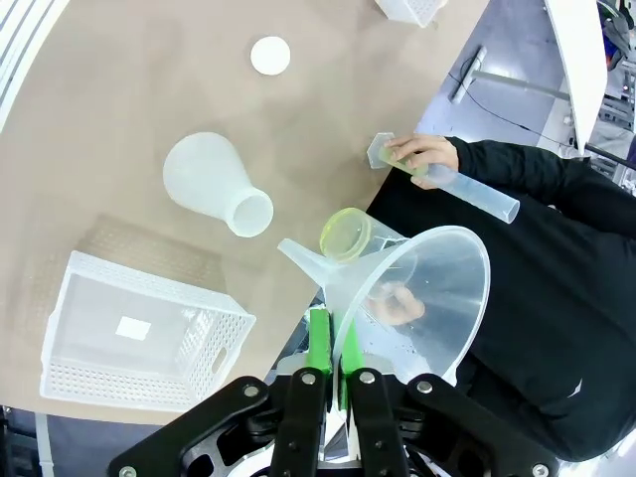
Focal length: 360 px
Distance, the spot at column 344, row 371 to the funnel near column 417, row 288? 8.5 centimetres
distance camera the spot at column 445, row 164 52.4 centimetres
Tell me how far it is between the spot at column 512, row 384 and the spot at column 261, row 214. 50.6 centimetres
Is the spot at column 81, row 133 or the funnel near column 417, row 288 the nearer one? The funnel near column 417, row 288
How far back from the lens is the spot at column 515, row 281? 51.7 centimetres
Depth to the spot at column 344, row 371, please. 11.1 centimetres
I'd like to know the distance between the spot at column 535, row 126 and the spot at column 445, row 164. 303.3 centimetres
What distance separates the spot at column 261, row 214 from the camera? 34.3 centimetres
